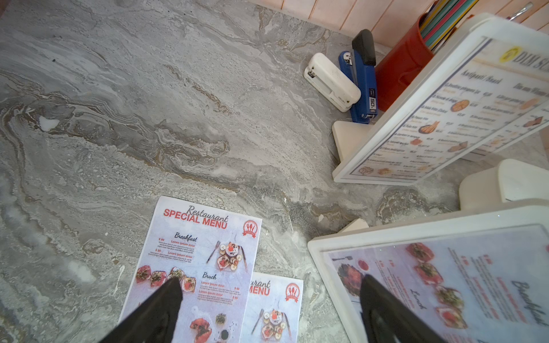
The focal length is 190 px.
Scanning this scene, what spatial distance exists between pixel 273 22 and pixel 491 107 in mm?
351

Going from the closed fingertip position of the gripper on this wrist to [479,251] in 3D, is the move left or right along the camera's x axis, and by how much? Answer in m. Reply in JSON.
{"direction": "right", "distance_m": 0.142}

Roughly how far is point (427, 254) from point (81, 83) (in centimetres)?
43.8

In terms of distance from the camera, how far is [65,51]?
268 millimetres

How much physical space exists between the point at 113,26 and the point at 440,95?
440 mm

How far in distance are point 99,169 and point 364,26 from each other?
1.817 feet

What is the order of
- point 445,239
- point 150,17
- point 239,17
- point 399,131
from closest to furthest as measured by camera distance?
point 445,239, point 399,131, point 150,17, point 239,17

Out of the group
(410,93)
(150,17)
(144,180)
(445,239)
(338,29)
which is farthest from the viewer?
(338,29)

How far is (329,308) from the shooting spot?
265 mm

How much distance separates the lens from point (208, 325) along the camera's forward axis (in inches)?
8.98

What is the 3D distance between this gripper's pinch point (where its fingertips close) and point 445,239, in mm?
140

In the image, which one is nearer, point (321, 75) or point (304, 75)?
point (321, 75)

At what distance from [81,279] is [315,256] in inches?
10.89

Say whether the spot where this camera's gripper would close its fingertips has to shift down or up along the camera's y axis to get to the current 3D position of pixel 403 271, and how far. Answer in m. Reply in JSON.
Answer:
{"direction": "down", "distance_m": 0.031}

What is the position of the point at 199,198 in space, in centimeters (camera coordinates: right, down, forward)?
(-9.5, 2.9, 26.2)

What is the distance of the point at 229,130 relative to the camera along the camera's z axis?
0.295 metres

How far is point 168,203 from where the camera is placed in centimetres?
24.9

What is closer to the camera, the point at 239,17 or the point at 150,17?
the point at 150,17

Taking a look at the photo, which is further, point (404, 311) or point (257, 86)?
point (257, 86)

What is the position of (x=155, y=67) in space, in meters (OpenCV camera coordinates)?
(-0.174, -0.155, 0.293)

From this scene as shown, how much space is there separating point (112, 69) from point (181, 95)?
0.098 m

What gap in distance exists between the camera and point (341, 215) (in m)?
0.303

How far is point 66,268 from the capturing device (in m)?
0.211

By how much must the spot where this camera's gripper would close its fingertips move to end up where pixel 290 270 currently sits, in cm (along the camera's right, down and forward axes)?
(2.9, 7.3, 17.1)

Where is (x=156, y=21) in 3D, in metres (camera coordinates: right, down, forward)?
(-0.184, -0.234, 0.312)

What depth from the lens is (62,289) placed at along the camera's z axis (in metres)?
0.206

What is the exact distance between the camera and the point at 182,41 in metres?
0.314
